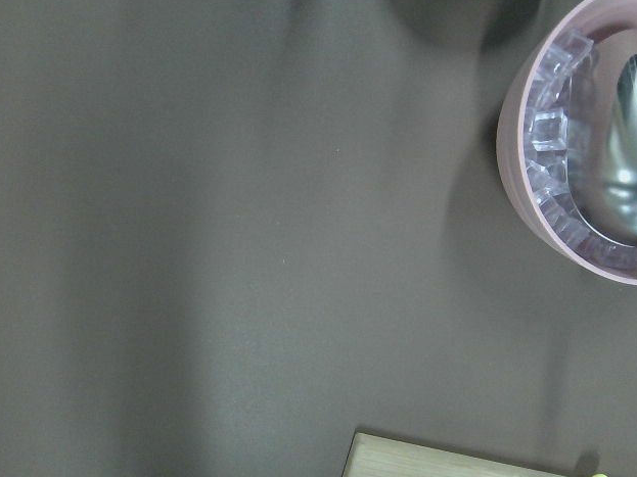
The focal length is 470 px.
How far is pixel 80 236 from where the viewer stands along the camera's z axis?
35.9 cm

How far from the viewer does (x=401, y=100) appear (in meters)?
0.38

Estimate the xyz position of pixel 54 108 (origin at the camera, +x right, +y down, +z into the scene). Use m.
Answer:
(-0.195, -0.096, 0.349)

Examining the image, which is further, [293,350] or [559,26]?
[293,350]

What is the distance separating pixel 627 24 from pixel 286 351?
34.7 centimetres

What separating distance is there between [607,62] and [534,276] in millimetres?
173

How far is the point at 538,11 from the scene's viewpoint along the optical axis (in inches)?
15.11

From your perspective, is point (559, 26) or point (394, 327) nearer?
point (559, 26)

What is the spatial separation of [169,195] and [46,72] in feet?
0.41

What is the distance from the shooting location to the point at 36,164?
0.35 m

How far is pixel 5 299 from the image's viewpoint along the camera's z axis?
0.36 m

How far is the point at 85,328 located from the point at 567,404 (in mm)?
411

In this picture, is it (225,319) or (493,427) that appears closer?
(225,319)

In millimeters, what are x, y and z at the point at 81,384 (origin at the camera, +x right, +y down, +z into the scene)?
(-185, 114, 368)

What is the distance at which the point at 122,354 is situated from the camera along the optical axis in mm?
370

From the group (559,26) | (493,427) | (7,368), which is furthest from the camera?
(493,427)

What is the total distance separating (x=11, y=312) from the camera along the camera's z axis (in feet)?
1.17

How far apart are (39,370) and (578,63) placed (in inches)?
17.98

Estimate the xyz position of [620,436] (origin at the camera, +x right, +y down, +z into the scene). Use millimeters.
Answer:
(272, 179, 425)

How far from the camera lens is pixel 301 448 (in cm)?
39.2

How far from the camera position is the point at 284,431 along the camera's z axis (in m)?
0.39

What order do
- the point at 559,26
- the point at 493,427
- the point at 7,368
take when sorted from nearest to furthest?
the point at 559,26, the point at 7,368, the point at 493,427

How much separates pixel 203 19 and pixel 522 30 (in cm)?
25.4
